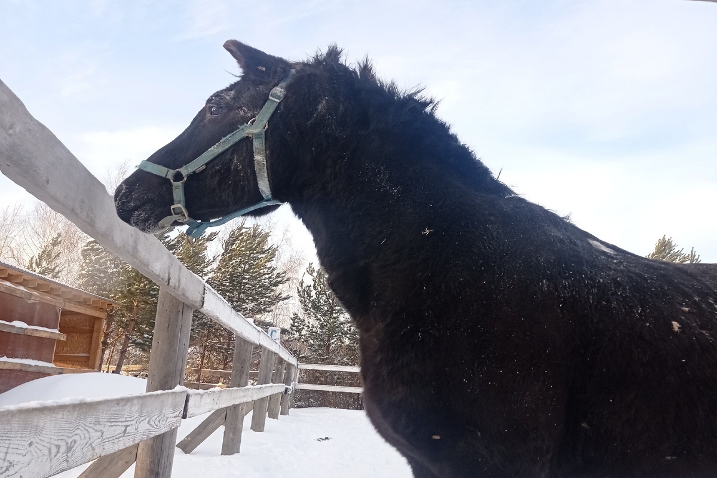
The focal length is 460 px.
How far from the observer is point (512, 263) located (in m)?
2.05

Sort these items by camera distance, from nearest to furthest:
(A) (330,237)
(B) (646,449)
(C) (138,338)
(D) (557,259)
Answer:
1. (B) (646,449)
2. (D) (557,259)
3. (A) (330,237)
4. (C) (138,338)

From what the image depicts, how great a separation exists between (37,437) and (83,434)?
246 mm

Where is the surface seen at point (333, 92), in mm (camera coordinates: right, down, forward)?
(-142, -838, 2613)

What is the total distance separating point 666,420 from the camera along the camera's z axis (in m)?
1.72

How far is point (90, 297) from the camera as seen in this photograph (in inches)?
388

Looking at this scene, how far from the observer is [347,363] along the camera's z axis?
20.5 metres

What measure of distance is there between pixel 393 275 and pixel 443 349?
44 centimetres

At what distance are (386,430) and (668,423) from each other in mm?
1108

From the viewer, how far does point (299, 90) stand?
8.59 feet

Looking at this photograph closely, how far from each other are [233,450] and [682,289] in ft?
15.5

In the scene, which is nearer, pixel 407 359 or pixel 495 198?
pixel 407 359

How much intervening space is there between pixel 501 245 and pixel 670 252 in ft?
74.7

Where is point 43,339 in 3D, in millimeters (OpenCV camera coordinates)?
(-5664, 1802, 8234)

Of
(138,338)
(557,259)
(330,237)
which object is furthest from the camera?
(138,338)

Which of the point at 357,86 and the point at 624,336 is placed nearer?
the point at 624,336

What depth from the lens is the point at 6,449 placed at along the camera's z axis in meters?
1.05

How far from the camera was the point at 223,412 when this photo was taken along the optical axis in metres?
5.35

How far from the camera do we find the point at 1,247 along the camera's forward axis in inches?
878

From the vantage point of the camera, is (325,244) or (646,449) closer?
(646,449)

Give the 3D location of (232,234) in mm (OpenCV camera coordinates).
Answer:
(-5341, -189, 19328)

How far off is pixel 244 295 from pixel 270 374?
11.5m

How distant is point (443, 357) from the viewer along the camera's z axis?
1868mm
